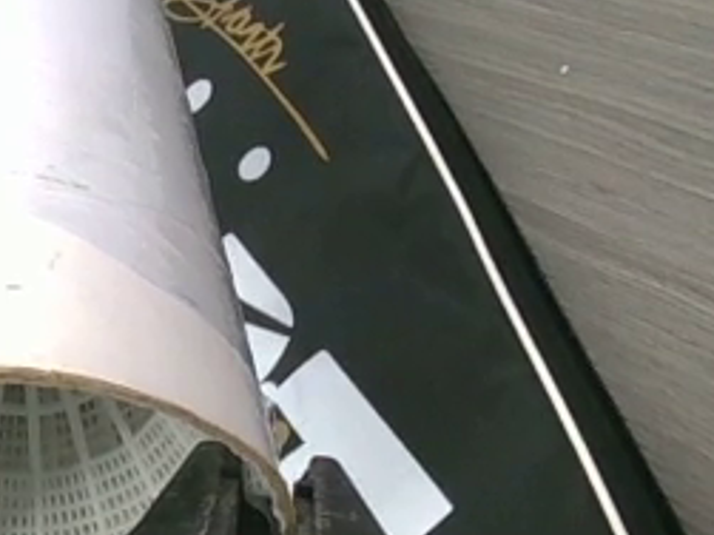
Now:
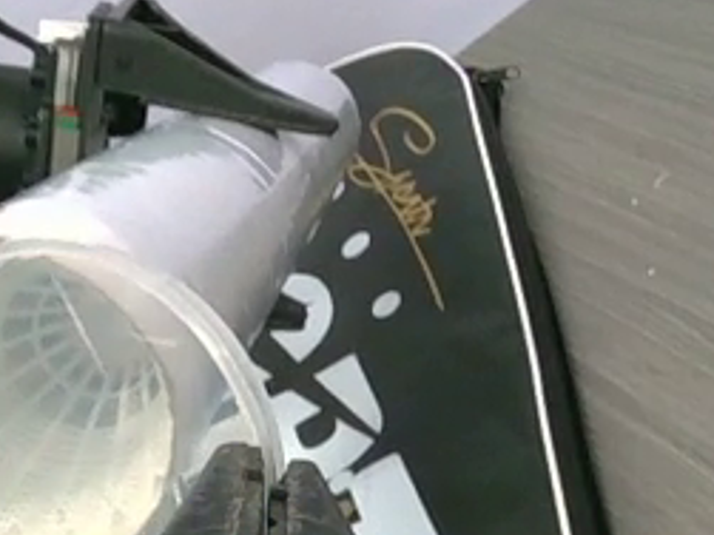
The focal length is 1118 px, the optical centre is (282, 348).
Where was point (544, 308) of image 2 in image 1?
[453, 135]
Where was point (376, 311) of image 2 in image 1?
[245, 175]
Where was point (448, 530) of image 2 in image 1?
[415, 438]
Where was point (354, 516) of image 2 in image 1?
[292, 439]
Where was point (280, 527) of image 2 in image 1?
on the gripper
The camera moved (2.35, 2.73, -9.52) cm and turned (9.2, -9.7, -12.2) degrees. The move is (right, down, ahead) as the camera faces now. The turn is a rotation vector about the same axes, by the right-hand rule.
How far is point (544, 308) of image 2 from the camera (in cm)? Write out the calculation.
Same point in image 1: (453, 135)
Lens distortion: small
With the camera's turn undone = (453, 135) rotated by (-9.2, 9.7, 12.2) degrees = (672, 373)
Disparity in x = 672 - 544 = 128 px
Pixels from centre = 672 - 282 = 390 px
Depth = (focal length * move right - pixels from centre * move ahead) / disparity = (1118 * 2.35 - 390 * (-9.52)) / 128 = (2627.3 - (-3712.8)) / 128 = 6340.1 / 128 = 49.5 cm
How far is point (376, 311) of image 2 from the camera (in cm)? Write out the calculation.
Same point in image 1: (245, 175)
Lens distortion: small
With the camera's turn undone = (245, 175) rotated by (-9.2, 9.7, 12.2) degrees = (452, 370)
Disparity in x = 452 - 376 = 76 px
Pixels from centre = 452 - 282 = 170 px
Depth = (focal length * move right - pixels from centre * move ahead) / disparity = (1118 * 2.35 - 170 * (-9.52)) / 76 = (2627.3 - (-1618.4)) / 76 = 4245.7 / 76 = 55.9 cm
